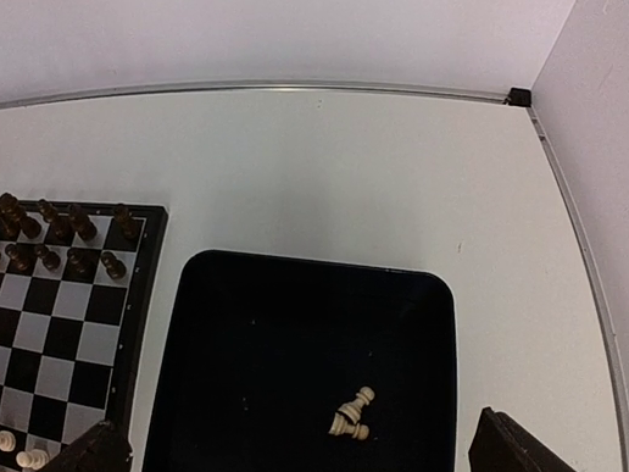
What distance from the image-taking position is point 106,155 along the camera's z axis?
388 millimetres

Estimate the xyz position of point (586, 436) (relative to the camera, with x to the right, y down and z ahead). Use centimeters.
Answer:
(22.8, 16.6, 27.2)

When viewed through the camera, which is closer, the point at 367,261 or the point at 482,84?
the point at 367,261

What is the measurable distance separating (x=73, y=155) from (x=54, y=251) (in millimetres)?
126

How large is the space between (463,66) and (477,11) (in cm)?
7.9

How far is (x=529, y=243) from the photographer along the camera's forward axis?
36.2 cm

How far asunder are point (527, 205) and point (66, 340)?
1.421ft

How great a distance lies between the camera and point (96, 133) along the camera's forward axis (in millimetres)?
402

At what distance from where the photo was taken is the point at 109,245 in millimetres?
321

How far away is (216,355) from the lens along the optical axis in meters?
0.296

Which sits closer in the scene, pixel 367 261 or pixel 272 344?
pixel 272 344

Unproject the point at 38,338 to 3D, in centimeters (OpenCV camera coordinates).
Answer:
(-21.8, 8.2, 27.5)

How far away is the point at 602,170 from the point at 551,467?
1.306 feet

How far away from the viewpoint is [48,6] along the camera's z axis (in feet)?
1.153

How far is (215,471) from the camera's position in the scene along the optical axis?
253mm

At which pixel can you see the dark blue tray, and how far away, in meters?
(276, 345), 0.303 meters

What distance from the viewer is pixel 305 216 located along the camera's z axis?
36.3 cm
